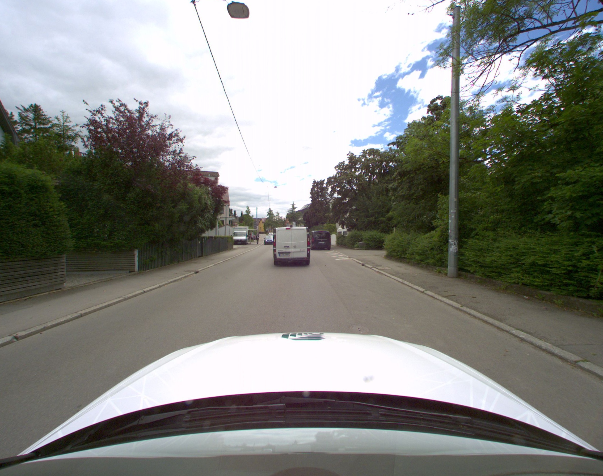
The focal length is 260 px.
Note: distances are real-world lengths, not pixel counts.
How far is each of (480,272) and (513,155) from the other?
3.32 m

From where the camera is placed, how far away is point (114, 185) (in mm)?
9446

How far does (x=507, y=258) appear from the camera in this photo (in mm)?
6793

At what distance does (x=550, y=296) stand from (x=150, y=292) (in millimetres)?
9969

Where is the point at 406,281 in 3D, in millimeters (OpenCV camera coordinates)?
(3371, 1382, 8333)

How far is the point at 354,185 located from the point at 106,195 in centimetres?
2195

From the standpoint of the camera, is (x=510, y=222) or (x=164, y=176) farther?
(x=164, y=176)

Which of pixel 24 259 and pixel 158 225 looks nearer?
pixel 24 259

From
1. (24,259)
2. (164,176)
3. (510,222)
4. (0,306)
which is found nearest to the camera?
(0,306)

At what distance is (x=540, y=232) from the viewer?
674cm

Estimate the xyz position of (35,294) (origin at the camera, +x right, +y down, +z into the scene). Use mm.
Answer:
(-6597, 1372, 6355)

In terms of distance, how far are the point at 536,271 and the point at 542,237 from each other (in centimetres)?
87

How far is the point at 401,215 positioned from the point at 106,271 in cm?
1446

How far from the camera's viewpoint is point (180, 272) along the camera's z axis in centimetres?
1087

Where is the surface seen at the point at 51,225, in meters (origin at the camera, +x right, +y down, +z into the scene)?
(-6.53, -0.32, 6.67)

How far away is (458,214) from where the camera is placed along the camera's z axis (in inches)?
368

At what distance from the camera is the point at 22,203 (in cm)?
598

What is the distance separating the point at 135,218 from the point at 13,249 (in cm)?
452

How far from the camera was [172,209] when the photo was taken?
39.0 feet

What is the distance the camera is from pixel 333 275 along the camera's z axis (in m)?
9.82

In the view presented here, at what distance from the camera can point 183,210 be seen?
1258cm

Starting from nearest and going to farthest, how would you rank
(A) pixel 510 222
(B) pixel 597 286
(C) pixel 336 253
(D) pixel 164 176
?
(B) pixel 597 286
(A) pixel 510 222
(D) pixel 164 176
(C) pixel 336 253

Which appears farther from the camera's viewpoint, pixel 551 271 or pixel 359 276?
pixel 359 276
